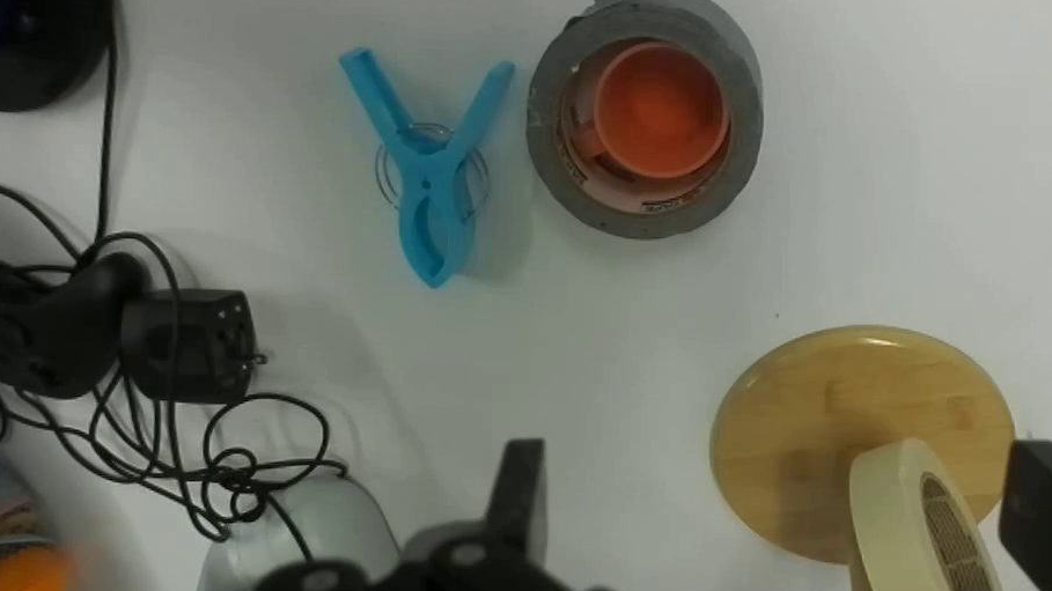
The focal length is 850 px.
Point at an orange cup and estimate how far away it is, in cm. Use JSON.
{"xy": [662, 117], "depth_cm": 39.6}
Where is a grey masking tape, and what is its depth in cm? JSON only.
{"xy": [631, 207], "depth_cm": 38.3}
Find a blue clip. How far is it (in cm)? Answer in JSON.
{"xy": [435, 209], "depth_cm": 44.4}
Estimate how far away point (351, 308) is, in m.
0.494
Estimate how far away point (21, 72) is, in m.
0.430
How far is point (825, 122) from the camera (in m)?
0.394
